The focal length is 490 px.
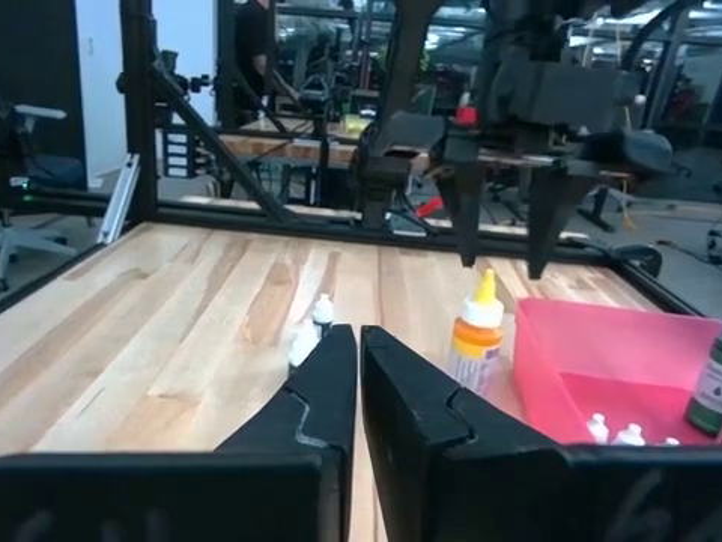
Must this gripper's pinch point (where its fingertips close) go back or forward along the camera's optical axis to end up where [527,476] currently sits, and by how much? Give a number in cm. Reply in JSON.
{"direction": "back", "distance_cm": 6.6}

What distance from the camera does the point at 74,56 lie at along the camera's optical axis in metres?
2.924

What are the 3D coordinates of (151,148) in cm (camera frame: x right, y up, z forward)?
(-31.9, 18.6, 71.7)

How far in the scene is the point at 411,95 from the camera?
64.8 centimetres

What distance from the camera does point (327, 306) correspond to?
1.497 feet

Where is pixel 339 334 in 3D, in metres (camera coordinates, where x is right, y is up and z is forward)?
(-0.005, -0.013, 0.100)

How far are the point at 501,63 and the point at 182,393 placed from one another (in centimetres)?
32.5

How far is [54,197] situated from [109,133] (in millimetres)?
2975

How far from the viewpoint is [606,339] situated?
1.493ft

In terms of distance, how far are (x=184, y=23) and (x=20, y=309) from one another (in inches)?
104.70

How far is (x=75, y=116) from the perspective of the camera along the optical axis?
302.2cm

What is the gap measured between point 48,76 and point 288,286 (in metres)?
3.220

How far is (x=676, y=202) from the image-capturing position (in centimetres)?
464.8

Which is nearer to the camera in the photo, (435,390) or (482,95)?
(435,390)

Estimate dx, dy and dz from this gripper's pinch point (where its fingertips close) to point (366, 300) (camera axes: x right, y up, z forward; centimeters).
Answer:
(0.4, -1.5, 45.9)

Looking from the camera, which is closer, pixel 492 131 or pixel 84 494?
pixel 84 494

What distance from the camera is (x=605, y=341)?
17.94 inches

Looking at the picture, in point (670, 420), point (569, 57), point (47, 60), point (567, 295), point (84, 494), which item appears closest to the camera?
point (84, 494)

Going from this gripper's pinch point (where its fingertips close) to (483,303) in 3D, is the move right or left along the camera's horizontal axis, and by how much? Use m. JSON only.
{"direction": "right", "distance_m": 0.084}

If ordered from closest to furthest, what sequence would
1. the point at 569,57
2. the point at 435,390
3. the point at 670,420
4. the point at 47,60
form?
1. the point at 435,390
2. the point at 569,57
3. the point at 670,420
4. the point at 47,60

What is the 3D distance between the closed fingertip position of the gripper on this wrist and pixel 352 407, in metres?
0.039

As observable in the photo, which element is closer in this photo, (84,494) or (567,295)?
(84,494)

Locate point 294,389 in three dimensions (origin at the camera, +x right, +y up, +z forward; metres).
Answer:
(-0.010, -0.018, 0.074)

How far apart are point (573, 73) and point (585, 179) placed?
0.263ft

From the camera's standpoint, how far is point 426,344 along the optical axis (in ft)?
1.603

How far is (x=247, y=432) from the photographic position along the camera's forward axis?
0.062 m

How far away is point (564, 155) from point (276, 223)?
50.8 cm
